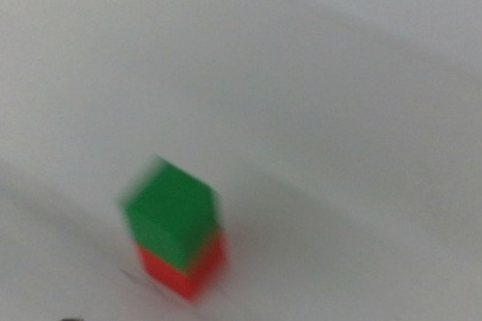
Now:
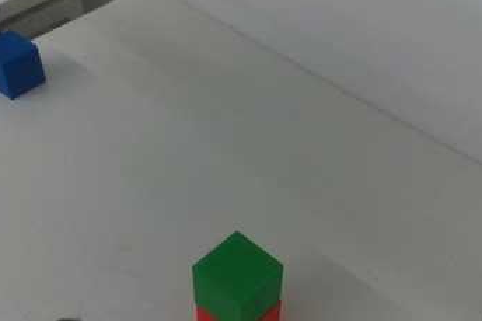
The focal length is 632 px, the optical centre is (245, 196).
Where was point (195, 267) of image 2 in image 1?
[129, 207]
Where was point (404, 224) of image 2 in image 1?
[342, 128]
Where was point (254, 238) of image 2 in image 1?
[183, 164]
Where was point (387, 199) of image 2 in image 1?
[323, 104]
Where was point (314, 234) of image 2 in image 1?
[251, 151]
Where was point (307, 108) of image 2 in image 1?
[229, 15]
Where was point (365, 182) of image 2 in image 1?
[298, 89]
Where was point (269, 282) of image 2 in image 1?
[206, 212]
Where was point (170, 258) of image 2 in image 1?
[102, 196]
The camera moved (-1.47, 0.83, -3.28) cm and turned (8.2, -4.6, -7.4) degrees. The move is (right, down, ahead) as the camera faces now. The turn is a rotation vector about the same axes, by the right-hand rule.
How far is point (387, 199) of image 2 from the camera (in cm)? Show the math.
Match in image 1: (323, 104)
Lens distortion: small
Corrected for the turn = (323, 104) rotated by (-8.2, 4.6, 7.4) degrees = (380, 208)
Shift in y = 208 - 199 = 9 px, too small to triangulate
Depth by eye ~ 67.1 cm
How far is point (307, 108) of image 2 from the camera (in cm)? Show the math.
Match in image 1: (229, 15)
Lens distortion: small
Corrected for the turn = (229, 15) rotated by (-8.2, 4.6, 7.4) degrees = (297, 112)
Shift in x = 297 - 307 = -10 px
Pixels from centre = 297 - 245 = 52 px
Depth = (focal length * move right - pixels from centre * move ahead) / shift = (632 * (-1.47) - 52 * (-3.28)) / (-10) = (-929.04 - (-170.56)) / (-10) = -758.48 / (-10) = 75.8 cm
